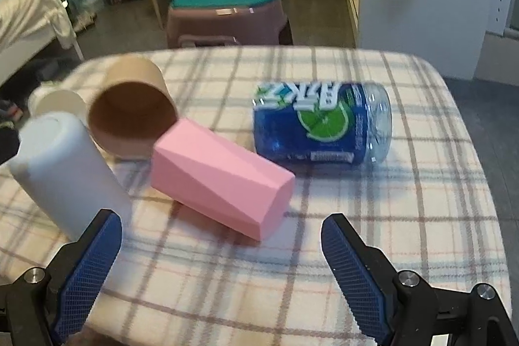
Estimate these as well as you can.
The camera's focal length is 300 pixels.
> In image pixel coordinates, with x growing rightward, does the pink faceted cup have a larger x value than the blue bottle seen at (x=321, y=123)?
no
> Splitting the image with a vertical line between the pink faceted cup and the blue bottle seen at (x=321, y=123), is the pink faceted cup in the right or left part?
left
